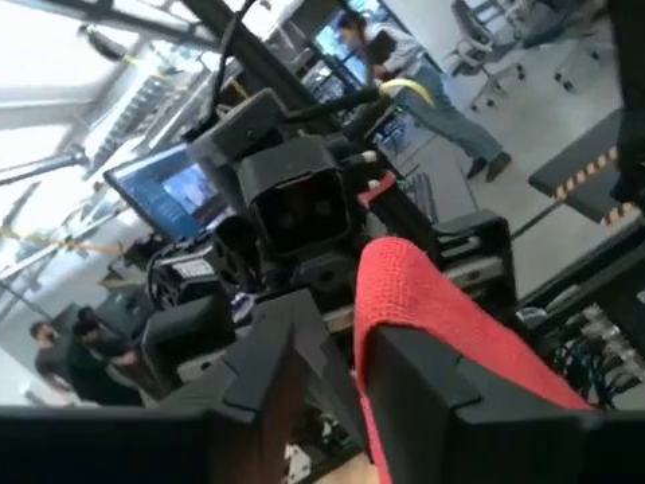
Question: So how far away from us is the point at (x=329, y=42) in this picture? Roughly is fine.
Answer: Depth: 4434 mm.

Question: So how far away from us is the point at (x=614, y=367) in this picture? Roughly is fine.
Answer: Depth: 639 mm.

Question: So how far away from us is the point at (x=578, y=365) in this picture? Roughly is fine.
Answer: Depth: 601 mm.

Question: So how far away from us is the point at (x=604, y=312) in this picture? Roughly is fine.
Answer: Depth: 605 mm.

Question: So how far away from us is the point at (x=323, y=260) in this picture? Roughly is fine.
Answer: Depth: 218 mm.

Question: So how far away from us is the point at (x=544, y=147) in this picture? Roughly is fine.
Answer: Depth: 3188 mm.

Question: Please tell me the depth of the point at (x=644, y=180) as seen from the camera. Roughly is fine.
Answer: 536 mm from the camera.

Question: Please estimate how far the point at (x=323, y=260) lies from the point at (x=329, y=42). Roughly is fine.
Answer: Approximately 4682 mm.

